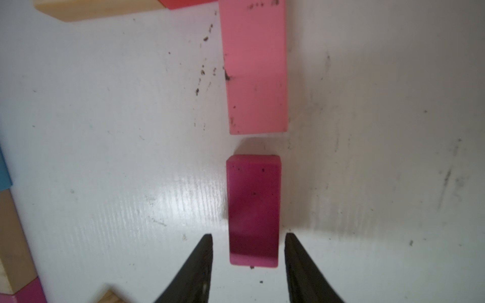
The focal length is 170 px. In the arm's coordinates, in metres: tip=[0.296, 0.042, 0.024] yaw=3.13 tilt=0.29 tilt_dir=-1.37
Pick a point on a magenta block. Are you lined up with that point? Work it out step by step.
Magenta block: pixel (253, 207)
Where the gripper would land: (246, 243)
Offset right in the picture ≈ 0.004 m
Offset up in the picture ≈ 0.021 m
Picture right, in the arm's axes = (cos(yaw), sin(yaw)) = (cos(3.13), sin(3.13)) = (-1.000, 0.012)
Picture up, in the arm's axes = (-sin(yaw), cos(yaw)) = (-0.012, -1.000)
Move = offset right × picture right + offset up × picture up = 0.004 × (-1.000, 0.012) + 0.021 × (-0.012, -1.000) = (-0.004, -0.021) m
Goal = tip + move = (0.296, 0.042) + (-0.004, -0.021) = (0.292, 0.021) m
Length of the move = √((-0.004)² + (-0.021)²) = 0.021 m
Lined up (within 0.02 m)? 0.021 ≥ 0.02, so no
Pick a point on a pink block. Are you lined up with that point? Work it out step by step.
Pink block: pixel (255, 68)
Where the gripper would land: (246, 243)
Offset right in the picture ≈ 0.004 m
Offset up in the picture ≈ 0.088 m
Picture right, in the arm's axes = (cos(yaw), sin(yaw)) = (cos(3.13), sin(3.13)) = (-1.000, 0.012)
Picture up, in the arm's axes = (-sin(yaw), cos(yaw)) = (-0.012, -1.000)
Move = offset right × picture right + offset up × picture up = 0.004 × (-1.000, 0.012) + 0.088 × (-0.012, -1.000) = (-0.005, -0.088) m
Goal = tip + move = (0.296, 0.042) + (-0.005, -0.088) = (0.291, -0.046) m
Length of the move = √((-0.005)² + (-0.088)²) = 0.088 m
Lined up (within 0.02 m)? 0.088 ≥ 0.02, so no
